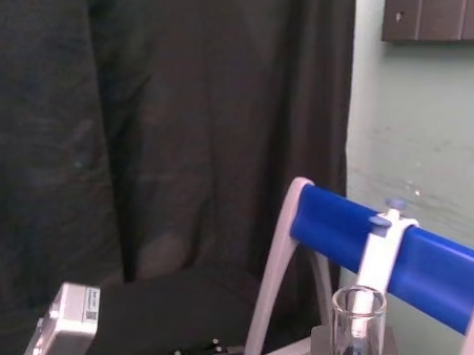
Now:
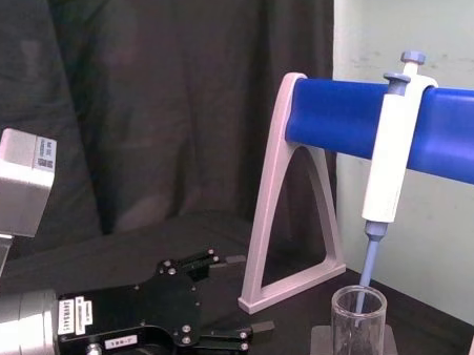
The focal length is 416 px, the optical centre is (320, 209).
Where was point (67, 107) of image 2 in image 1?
[105, 173]
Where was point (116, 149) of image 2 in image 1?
[143, 208]
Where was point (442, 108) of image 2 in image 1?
[418, 248]
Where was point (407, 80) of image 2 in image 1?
[388, 225]
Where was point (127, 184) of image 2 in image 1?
[150, 237]
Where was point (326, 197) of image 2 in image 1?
[324, 280]
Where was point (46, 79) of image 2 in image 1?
[89, 150]
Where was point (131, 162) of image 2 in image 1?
[156, 218]
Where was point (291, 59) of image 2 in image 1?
[308, 129]
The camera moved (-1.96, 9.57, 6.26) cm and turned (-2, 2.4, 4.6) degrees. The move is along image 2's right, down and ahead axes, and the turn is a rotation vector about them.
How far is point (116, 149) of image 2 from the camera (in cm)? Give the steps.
Match in image 1: (143, 208)
Lens distortion: small
With the camera's turn undone = (143, 208) rotated by (2, -2.4, -4.6) degrees = (122, 209)
Parallax in y = 209 - 149 = 60 px
Pixels from centre = 209 - 209 = 0 px
Depth = (focal length * move down - pixels from centre * move ahead) / parallax = (416 * 9.57 - 0 * 6.26) / 60 = (3981.12 - 0) / 60 = 3981.12 / 60 = 66.4 cm
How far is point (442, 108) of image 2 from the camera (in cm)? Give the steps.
Match in image 1: (418, 248)
Lens distortion: small
With the camera's turn undone = (418, 248) rotated by (2, -2.4, -4.6) degrees = (402, 226)
Parallax in y = 226 - 108 = 118 px
Pixels from centre = 226 - 209 = 17 px
Depth = (focal length * move down - pixels from centre * move ahead) / parallax = (416 * 9.57 - 17 * 6.26) / 118 = (3981.12 - 106.42) / 118 = 3874.7 / 118 = 32.8 cm
